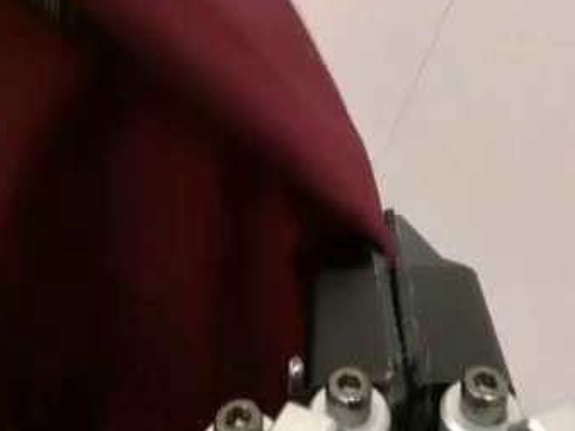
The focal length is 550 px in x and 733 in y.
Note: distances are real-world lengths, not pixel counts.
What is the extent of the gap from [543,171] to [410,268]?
1.542ft

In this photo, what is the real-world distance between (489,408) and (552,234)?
0.501m

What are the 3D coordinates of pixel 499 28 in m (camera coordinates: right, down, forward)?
(0.208, -0.138, 0.537)

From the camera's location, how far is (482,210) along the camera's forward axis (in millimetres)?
573

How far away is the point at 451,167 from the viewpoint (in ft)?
1.935

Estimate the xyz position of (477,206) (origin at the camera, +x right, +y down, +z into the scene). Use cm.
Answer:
(20.2, -0.7, 57.7)

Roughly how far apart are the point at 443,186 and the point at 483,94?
0.282 feet

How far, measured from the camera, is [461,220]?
0.589m

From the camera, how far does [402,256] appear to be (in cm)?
12.2

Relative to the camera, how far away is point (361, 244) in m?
0.125

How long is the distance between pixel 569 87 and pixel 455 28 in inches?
4.84

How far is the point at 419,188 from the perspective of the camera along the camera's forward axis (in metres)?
0.617

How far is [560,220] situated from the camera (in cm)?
52.3

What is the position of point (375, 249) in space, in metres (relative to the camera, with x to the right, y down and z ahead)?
(0.020, 0.006, 0.124)

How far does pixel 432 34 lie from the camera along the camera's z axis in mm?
583

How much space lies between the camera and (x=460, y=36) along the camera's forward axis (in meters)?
0.563
